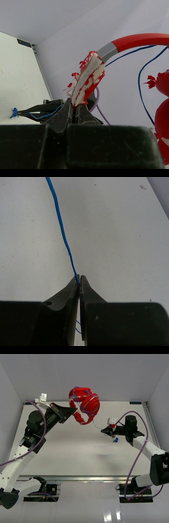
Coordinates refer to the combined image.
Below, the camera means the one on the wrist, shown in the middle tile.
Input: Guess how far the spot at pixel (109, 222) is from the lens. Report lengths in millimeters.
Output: 439 millimeters
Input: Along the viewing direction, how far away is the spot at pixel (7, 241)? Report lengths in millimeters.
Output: 325 millimeters
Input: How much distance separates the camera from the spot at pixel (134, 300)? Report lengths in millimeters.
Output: 345 millimeters
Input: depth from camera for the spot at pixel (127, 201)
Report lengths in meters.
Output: 0.507 meters
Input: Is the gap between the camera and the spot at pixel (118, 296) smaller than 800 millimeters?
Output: yes
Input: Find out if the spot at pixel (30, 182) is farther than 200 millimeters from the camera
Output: yes
